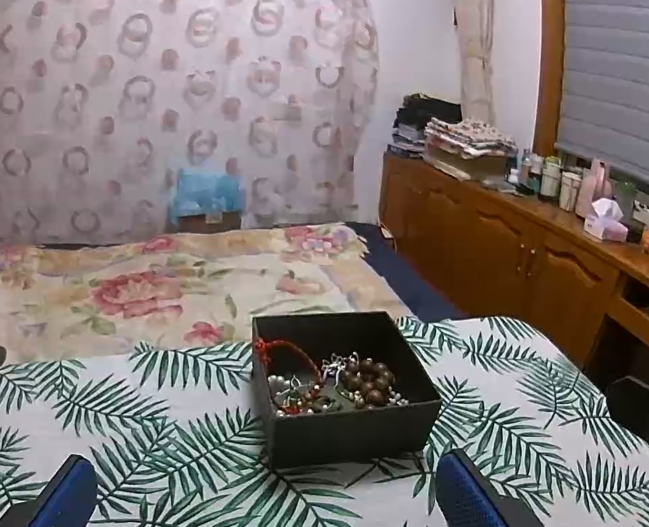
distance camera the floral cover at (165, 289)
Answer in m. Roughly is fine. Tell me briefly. 1.1 m from the camera.
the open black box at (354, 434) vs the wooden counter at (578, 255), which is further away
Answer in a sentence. It would be the wooden counter.
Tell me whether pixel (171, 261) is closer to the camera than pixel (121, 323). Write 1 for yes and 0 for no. 0
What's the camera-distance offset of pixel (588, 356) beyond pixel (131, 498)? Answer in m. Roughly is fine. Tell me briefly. Estimated 0.9 m.
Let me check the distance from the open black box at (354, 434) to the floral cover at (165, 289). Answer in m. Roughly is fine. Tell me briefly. Around 1.0 m.
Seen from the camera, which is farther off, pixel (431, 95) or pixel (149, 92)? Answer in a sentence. It would be pixel (431, 95).
